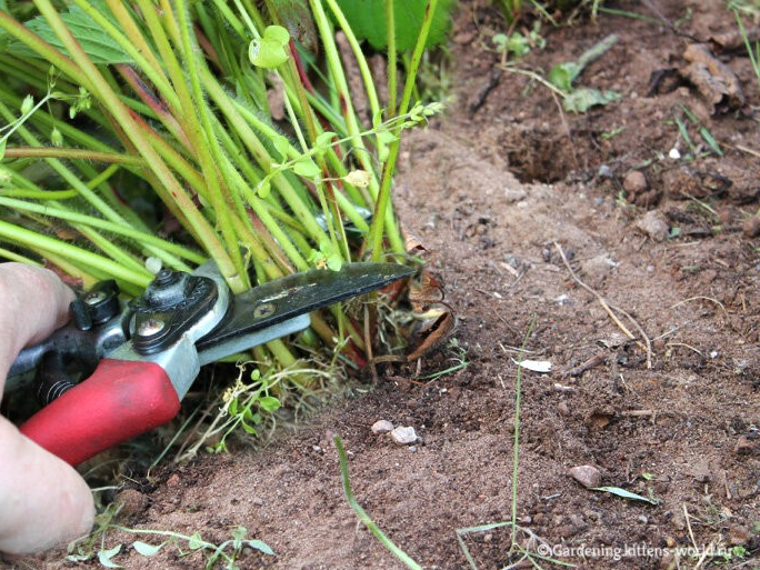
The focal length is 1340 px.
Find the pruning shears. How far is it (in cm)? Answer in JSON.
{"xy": [161, 349], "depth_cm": 37.2}
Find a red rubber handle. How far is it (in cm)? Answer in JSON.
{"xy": [105, 410], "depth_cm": 36.2}
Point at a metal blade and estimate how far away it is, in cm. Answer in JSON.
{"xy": [299, 299], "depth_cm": 38.1}
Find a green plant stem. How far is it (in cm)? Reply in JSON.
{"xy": [517, 437], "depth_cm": 36.0}
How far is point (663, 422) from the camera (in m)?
0.374
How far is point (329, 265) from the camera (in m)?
0.378
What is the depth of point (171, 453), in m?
0.416
